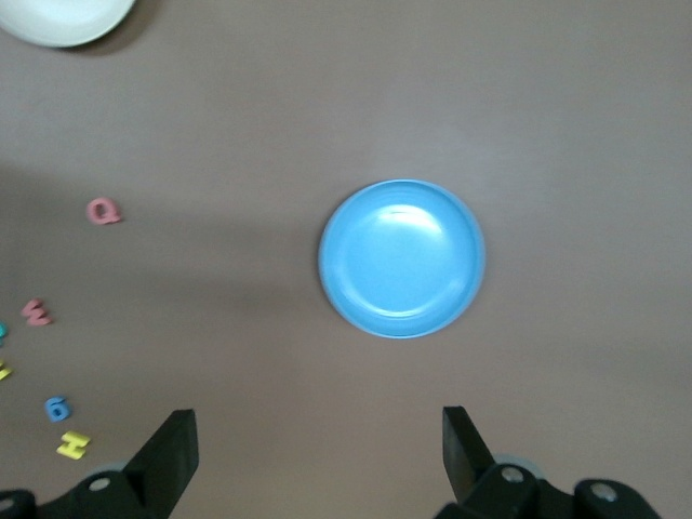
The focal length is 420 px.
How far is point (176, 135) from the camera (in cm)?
51.0
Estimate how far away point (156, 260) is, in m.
0.534
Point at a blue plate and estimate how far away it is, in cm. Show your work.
Position in the image: (402, 249)
Opposite edges: (319, 258), (483, 258)
Apparent size = 483 − 319 = 164 px
Actual size ≈ 20.1 cm
Depth = focal length × actual size ÷ apparent size = 420 × 20.1 ÷ 164 = 51.5 cm
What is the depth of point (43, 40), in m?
0.479
